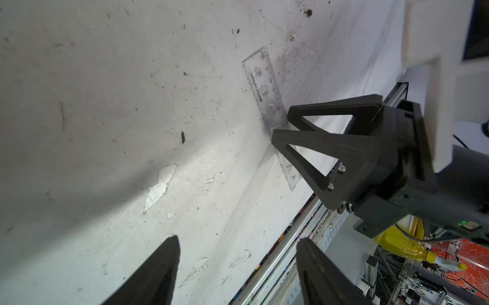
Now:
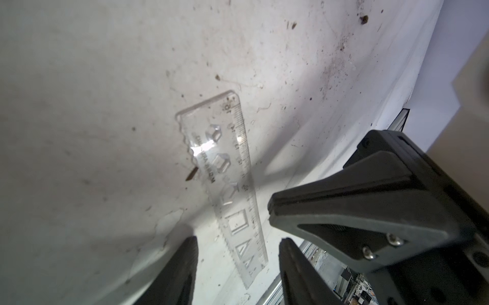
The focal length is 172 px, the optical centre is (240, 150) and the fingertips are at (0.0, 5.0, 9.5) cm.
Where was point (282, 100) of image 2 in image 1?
[242, 84]
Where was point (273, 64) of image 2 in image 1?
[227, 60]
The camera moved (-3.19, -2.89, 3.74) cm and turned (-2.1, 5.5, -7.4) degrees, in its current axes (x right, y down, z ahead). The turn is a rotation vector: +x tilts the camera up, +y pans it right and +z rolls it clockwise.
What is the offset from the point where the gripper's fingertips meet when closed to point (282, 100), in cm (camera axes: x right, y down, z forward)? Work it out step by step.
In image 1: (242, 84)
Lens distortion: small
Without the rotation = (242, 84) rotated by (2.1, -5.5, 7.4) degrees = (234, 76)
Shift in x = 234 − 282 = -48 px
Pixels from centre = 234 − 240 = -6 px
Depth = (focal length × move right − pixels from centre × move ahead) / shift = (172 × (-3.19) − (-6) × 3.74) / (-48) = (-548.68 − (-22.44)) / (-48) = -526.24 / (-48) = 11.0 cm
Right of the camera ≈ 2.7 cm
Down from the camera ≈ -3.0 cm
Offset = (right, down, depth) − fingertips = (2.7, -3.0, 11.0) − (0.0, 5.0, 9.5) = (2.7, -8.0, 1.5) cm
Between the fingers? no
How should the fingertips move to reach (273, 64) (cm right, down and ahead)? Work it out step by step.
In image 1: (227, 60)
Lens distortion: small
Without the rotation = (227, 60) rotated by (2.1, -5.5, 7.4) degrees = (222, 49)
Shift in x = 222 − 273 = -51 px
Pixels from centre = 222 − 240 = -18 px
Depth = (focal length × move right − pixels from centre × move ahead) / shift = (172 × (-3.19) − (-18) × 3.74) / (-51) = (-548.68 − (-67.32)) / (-51) = -481.36 / (-51) = 9.4 cm
Right of the camera ≈ 1.8 cm
Down from the camera ≈ -4.4 cm
Offset = (right, down, depth) − fingertips = (1.8, -4.4, 9.4) − (0.0, 5.0, 9.5) = (1.8, -9.4, -0.1) cm
Between the fingers? no
